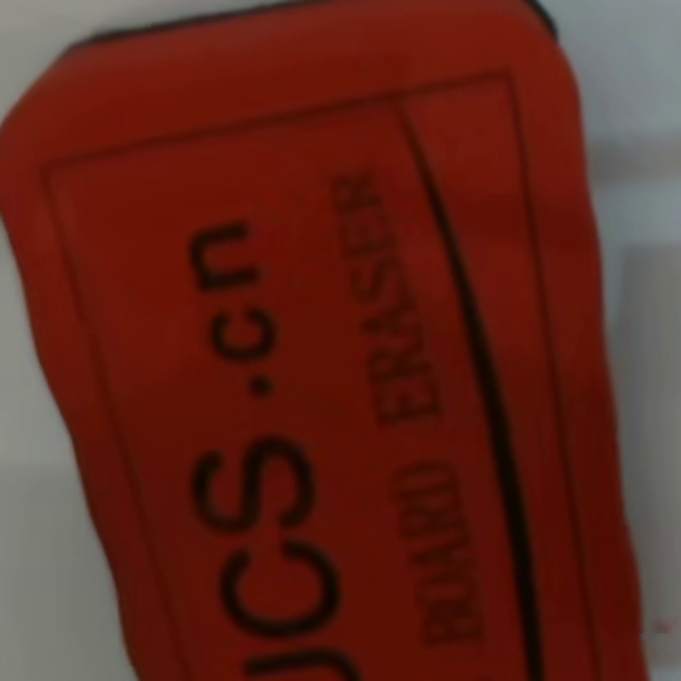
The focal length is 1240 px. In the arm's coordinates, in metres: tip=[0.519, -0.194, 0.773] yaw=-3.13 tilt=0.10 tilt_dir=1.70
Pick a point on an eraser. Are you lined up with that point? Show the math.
Eraser: at (311, 396)
Spot straight below the gripper: (389, 529)
Error right in the image ≈ -0.008 m
Error up in the image ≈ 0.016 m
Image right, in the arm's axes = (cos(yaw), sin(yaw)) = (cos(-3.13), sin(-3.13)) = (-1.000, -0.012)
Image up, in the arm's axes = (-sin(yaw), cos(yaw)) = (0.012, -1.000)
Move = error right × image right + error up × image up = -0.008 × (-1.000, -0.012) + 0.016 × (0.012, -1.000) = (0.008, -0.016) m
New position = tip + move = (0.519, -0.194) + (0.008, -0.016) = (0.527, -0.210) m
Length of the move = √(0.008² + (-0.016)²) = 0.018 m
Lined up (within 0.02 m)? 0.018 < 0.02, so yes
